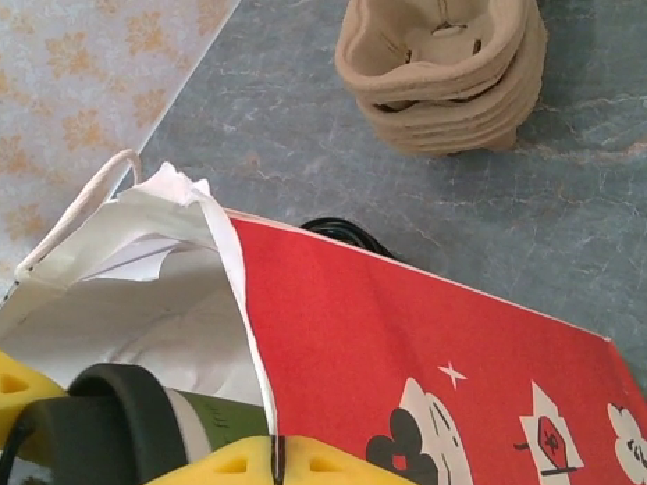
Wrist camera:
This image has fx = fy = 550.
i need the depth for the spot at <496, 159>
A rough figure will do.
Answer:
Its depth is about 39 centimeters.
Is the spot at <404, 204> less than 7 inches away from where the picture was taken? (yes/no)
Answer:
no
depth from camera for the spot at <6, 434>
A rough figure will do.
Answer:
It's about 12 centimeters away.
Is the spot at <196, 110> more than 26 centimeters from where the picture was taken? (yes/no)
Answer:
yes
